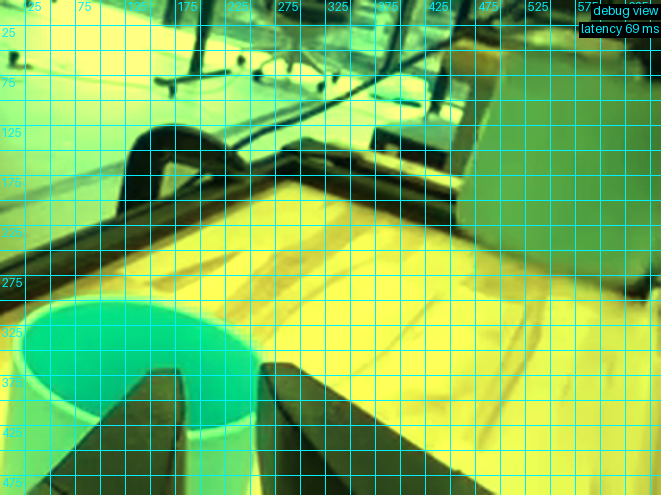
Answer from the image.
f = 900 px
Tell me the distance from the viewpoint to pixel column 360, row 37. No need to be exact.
4.79 m

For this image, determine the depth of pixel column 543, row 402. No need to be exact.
0.55 m

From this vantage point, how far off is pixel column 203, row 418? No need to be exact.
0.33 m

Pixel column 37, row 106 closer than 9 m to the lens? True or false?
True

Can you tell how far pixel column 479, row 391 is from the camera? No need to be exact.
0.54 m

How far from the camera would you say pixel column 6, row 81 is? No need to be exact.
4.02 m

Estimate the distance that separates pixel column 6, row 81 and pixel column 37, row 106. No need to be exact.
0.38 m

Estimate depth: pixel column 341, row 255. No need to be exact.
0.68 m

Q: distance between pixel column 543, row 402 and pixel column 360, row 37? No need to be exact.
4.41 m

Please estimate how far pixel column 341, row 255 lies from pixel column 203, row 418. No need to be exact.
0.37 m

